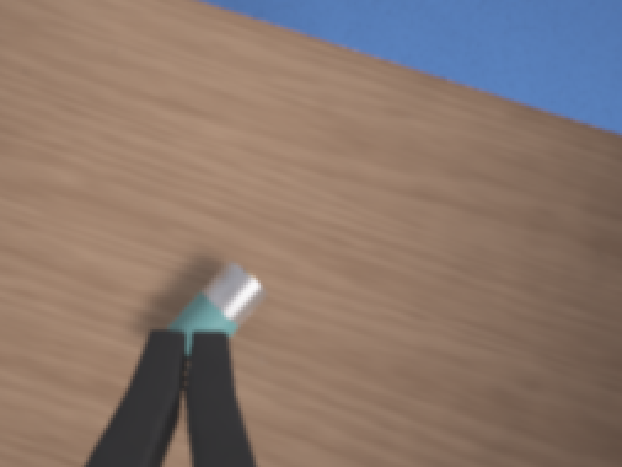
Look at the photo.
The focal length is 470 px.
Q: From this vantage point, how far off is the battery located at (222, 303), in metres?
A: 0.217
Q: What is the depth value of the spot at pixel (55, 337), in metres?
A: 0.223
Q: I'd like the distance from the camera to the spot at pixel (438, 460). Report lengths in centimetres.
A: 25.3
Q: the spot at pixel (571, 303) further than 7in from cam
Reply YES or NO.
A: YES
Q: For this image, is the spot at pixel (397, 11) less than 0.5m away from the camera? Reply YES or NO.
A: NO
